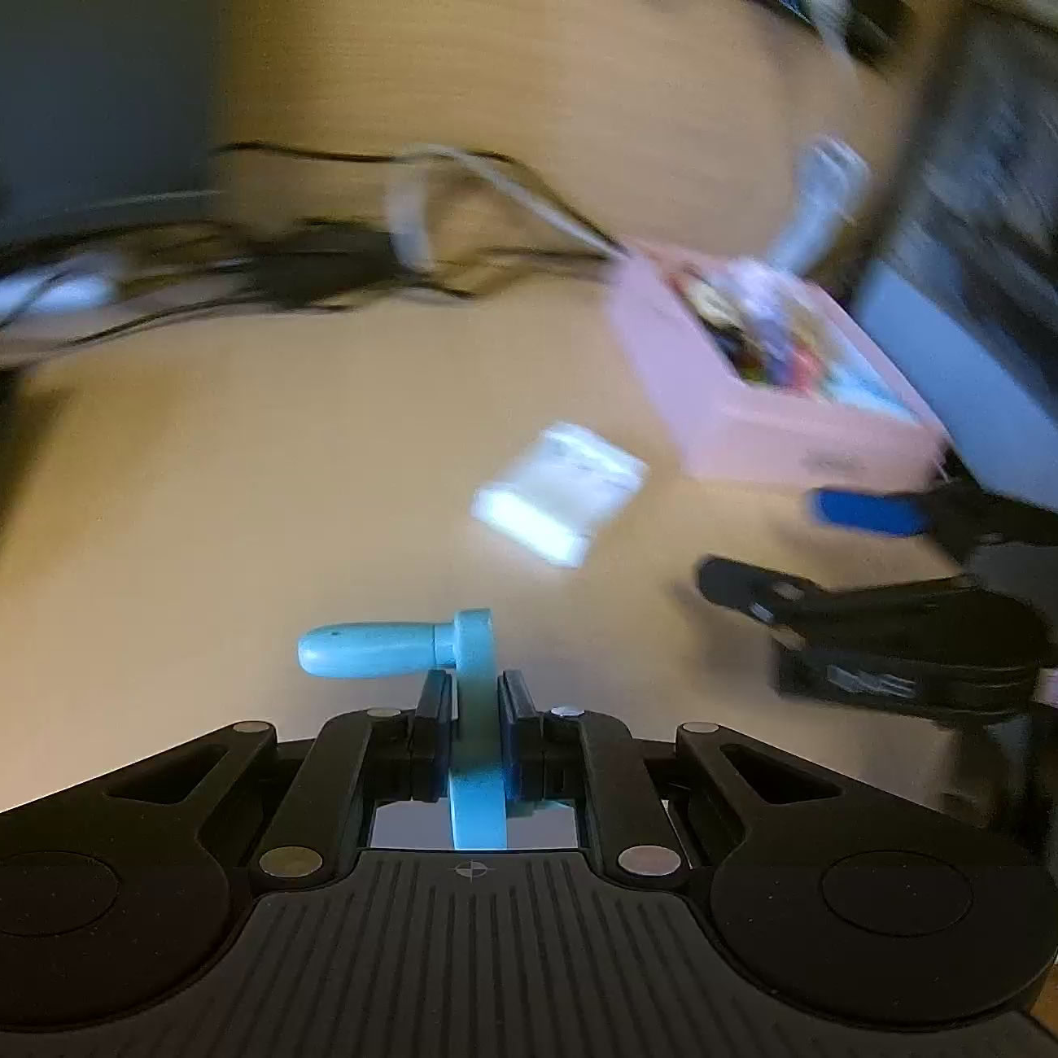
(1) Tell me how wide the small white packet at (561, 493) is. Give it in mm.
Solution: My estimate is 51 millimeters.
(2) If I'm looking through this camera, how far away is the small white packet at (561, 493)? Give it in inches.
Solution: 11.2 inches.
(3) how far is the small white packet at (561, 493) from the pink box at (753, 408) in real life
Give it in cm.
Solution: Approximately 12.2 centimeters.
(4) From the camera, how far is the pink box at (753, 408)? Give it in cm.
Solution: The pink box at (753, 408) sits about 30.1 centimeters away.
